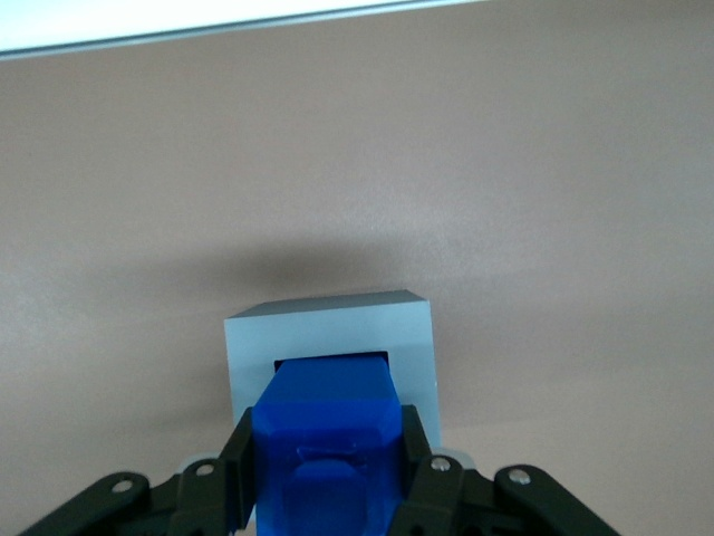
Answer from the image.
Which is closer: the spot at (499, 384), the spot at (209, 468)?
the spot at (209, 468)

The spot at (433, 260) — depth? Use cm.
roughly 26.8 cm

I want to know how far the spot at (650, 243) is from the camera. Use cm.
roughly 27.1 cm

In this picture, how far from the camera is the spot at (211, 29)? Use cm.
roughly 26.4 cm

